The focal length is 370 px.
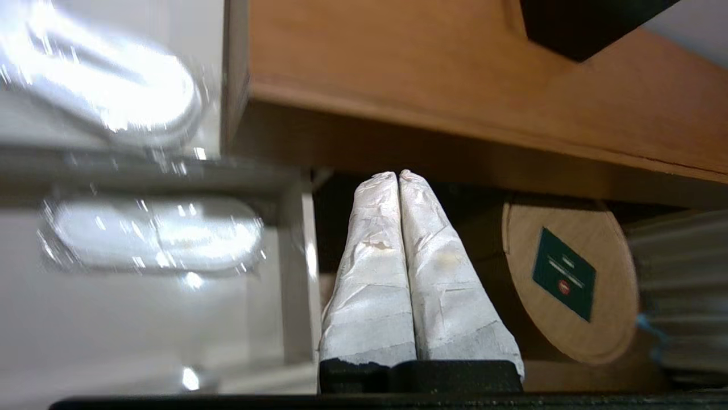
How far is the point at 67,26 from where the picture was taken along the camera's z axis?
32.5 cm

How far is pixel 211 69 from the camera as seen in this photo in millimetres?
407

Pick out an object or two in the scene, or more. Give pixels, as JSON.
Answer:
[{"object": "brown furniture", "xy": [483, 97]}]
